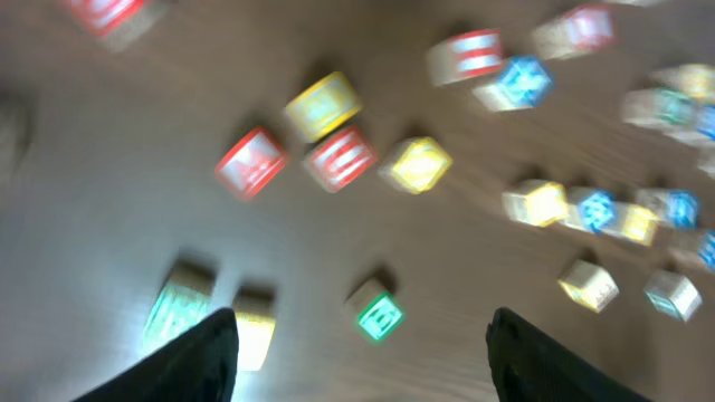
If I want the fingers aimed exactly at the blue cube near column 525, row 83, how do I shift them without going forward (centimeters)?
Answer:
Right: 12.9 cm and up: 3.1 cm
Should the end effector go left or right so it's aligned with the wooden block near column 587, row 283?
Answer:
Right
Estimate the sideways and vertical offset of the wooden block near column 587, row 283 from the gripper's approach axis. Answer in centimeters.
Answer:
Right: 21.2 cm and down: 14.4 cm
